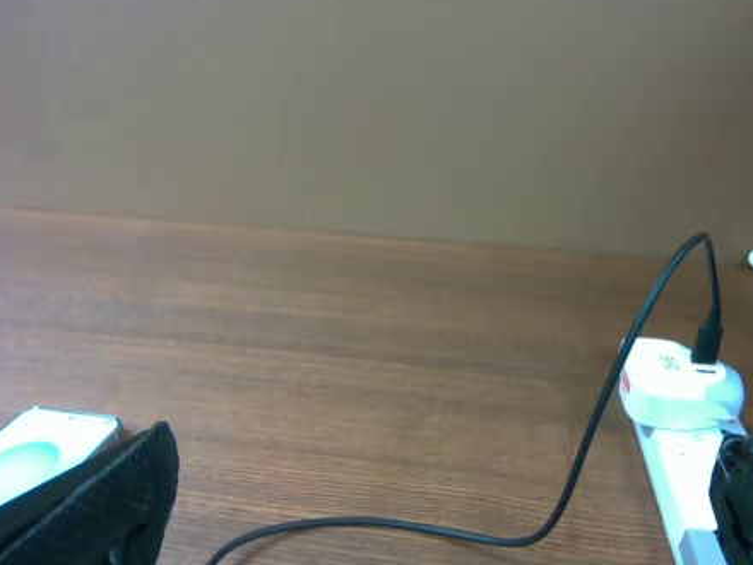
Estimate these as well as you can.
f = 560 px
| the small rectangular smartphone located at 47,439 L/R of the gripper | Left |
| end effector approach distance the small rectangular smartphone located at 47,439 | 0.178 m |
